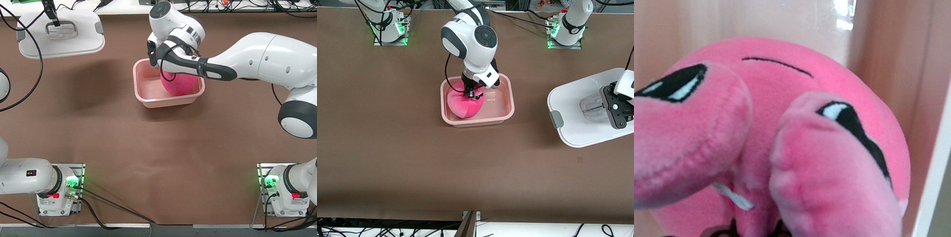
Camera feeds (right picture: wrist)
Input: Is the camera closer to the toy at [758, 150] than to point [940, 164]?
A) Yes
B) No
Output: A
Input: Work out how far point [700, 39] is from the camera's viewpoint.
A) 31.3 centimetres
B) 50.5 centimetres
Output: A
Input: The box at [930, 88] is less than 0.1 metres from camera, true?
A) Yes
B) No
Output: B
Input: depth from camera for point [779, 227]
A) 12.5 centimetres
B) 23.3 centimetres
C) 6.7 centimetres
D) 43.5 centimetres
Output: A
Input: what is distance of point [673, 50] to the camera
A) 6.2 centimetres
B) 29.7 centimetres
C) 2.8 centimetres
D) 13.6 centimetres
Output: B
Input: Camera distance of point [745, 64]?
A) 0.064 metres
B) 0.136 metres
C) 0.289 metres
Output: B
